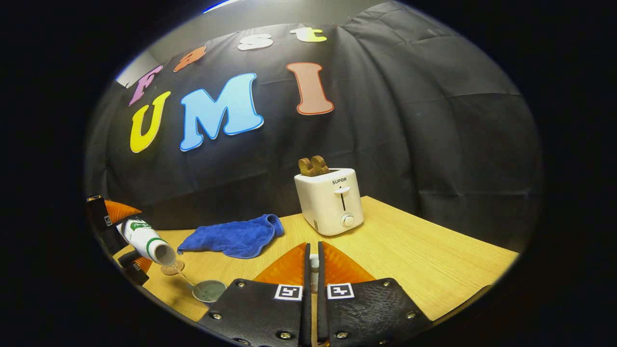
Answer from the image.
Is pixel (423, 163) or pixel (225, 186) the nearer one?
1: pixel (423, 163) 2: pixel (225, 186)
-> 1
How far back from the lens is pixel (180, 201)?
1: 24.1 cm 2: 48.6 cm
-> 2
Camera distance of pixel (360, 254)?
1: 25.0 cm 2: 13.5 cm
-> 1
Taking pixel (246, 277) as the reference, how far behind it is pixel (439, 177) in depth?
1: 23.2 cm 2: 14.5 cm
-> 2
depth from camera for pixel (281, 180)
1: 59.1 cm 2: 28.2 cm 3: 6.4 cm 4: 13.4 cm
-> 1
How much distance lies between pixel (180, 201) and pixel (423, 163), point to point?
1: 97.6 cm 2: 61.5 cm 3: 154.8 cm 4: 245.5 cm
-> 1
